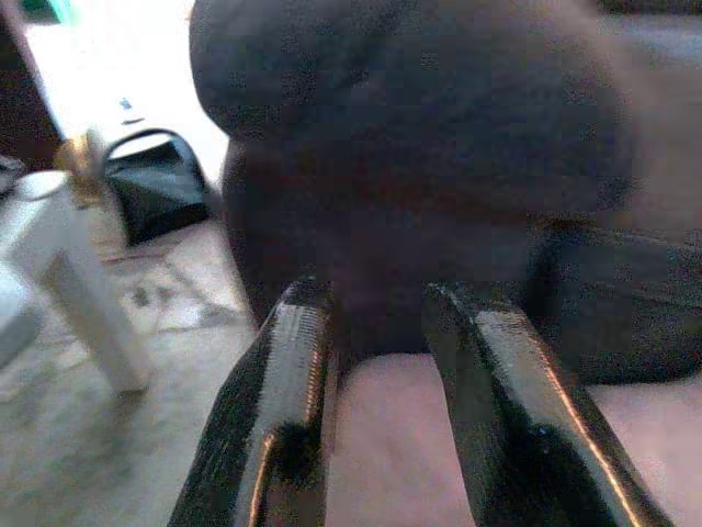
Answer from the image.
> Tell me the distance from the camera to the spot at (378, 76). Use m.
Approximately 0.176 m.
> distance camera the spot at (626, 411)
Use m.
Approximately 0.326 m.
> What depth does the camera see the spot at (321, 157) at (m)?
Approximately 0.201 m.
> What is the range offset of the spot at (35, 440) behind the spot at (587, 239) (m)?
Approximately 0.301 m.
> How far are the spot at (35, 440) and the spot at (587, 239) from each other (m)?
Approximately 0.716 m.
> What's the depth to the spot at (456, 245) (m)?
Approximately 0.266 m.
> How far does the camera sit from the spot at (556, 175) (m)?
Approximately 0.214 m.
